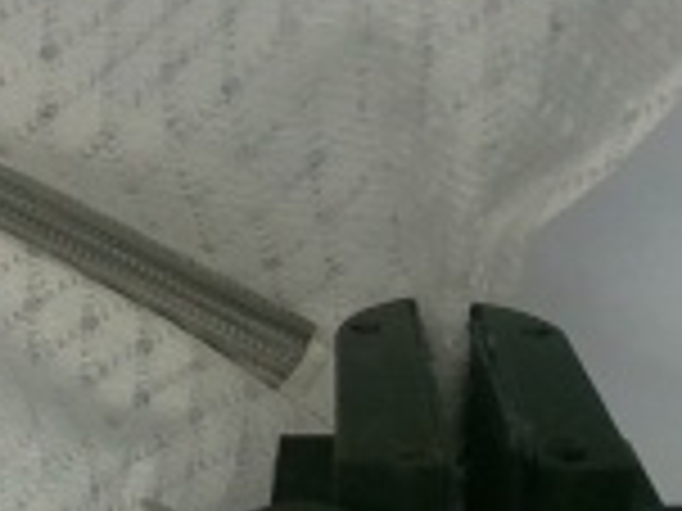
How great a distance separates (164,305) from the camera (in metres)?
0.141

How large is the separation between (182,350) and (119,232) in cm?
1.9

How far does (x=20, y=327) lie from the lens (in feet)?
0.462

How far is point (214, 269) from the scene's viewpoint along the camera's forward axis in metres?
0.143

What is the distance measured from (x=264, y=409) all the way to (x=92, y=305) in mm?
29

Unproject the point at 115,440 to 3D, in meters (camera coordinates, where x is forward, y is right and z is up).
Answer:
(0.143, -0.033, -0.027)

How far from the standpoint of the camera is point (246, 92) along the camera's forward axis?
0.139m

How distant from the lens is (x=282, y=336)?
0.139 metres

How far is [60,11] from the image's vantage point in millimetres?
139

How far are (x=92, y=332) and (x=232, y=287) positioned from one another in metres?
0.021

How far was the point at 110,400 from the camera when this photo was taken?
14.2 cm

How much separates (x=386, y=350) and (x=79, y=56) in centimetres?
6.8

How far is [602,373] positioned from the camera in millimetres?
141

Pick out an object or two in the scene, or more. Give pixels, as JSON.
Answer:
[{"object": "mesh fabric", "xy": [137, 101]}]

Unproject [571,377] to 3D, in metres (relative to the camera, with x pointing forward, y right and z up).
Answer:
(0.091, 0.022, -0.012)
